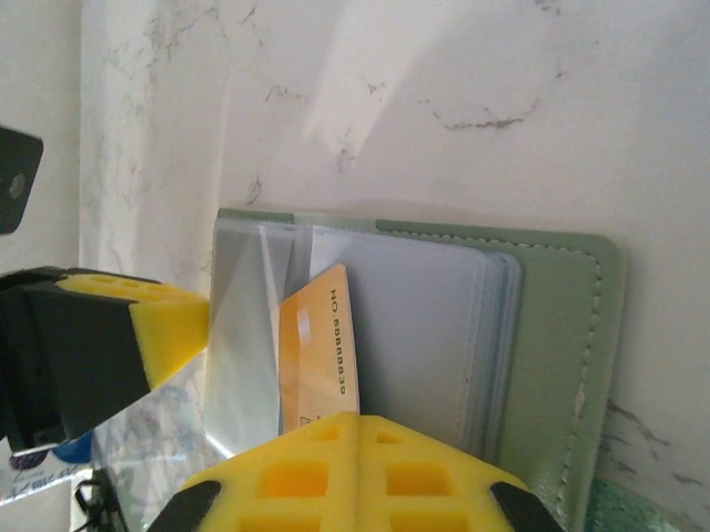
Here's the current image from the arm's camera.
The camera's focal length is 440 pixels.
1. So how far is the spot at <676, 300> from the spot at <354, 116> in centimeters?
9.0
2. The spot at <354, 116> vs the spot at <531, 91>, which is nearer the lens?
spot at <531, 91>
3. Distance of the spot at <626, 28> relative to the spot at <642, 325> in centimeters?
4.8
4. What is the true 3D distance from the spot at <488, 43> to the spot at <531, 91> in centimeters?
1.6
